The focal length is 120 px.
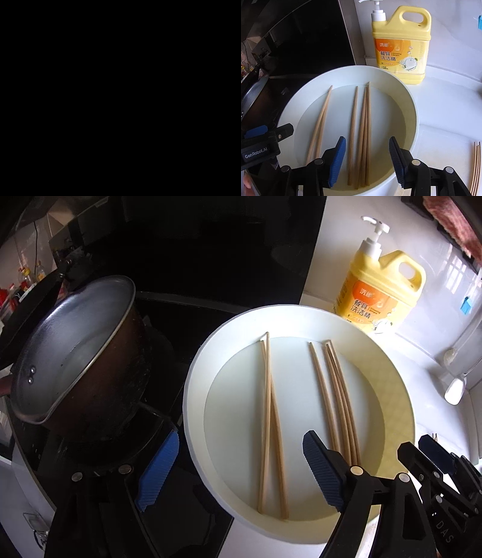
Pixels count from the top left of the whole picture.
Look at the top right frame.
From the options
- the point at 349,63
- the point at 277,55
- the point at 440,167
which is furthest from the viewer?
the point at 277,55

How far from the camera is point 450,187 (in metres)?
0.037

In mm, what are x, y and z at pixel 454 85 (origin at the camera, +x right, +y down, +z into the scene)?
(300, -52, 287)

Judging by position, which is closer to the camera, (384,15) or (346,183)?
(346,183)

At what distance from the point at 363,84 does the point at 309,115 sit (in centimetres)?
16.5

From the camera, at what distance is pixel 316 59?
1.257 feet

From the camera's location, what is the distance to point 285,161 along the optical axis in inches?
6.34

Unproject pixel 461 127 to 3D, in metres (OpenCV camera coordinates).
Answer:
(0.240, 0.061, 0.194)

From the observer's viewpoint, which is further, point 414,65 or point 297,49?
point 297,49

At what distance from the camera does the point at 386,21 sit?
0.218m

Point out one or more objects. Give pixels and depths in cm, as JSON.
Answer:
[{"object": "white round plate", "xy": [410, 105], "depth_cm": 19.3}, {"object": "yellow dish soap bottle", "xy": [401, 46], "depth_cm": 23.8}]

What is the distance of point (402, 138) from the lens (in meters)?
0.197

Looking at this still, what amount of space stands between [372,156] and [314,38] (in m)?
0.363

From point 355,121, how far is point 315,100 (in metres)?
0.145

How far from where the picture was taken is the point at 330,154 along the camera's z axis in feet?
0.268

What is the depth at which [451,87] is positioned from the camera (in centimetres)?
28.4

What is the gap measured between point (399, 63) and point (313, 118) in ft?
0.844

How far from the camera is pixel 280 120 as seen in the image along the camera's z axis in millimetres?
215
